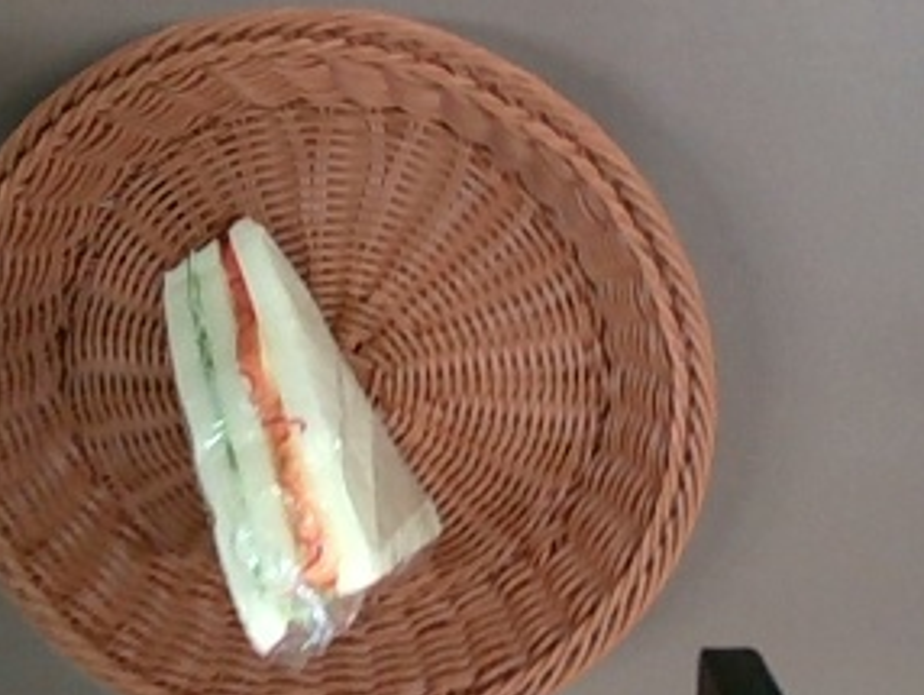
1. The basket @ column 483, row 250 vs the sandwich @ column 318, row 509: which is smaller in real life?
the sandwich
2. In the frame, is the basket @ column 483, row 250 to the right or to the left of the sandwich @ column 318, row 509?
right
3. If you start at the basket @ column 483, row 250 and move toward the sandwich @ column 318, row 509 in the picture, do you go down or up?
down
